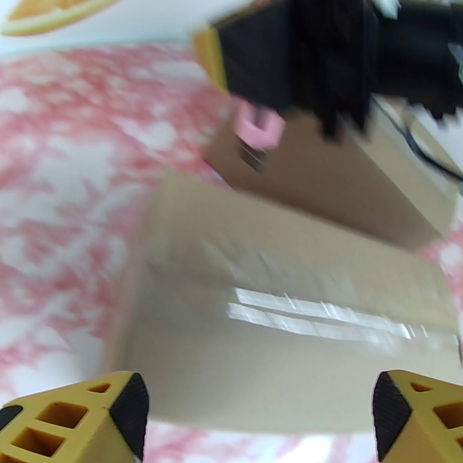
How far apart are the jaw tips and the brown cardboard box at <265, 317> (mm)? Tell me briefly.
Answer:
approx 99 mm
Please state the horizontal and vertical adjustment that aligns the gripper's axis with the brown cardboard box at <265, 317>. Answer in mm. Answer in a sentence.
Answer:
Move 12 mm to the right and 54 mm down.
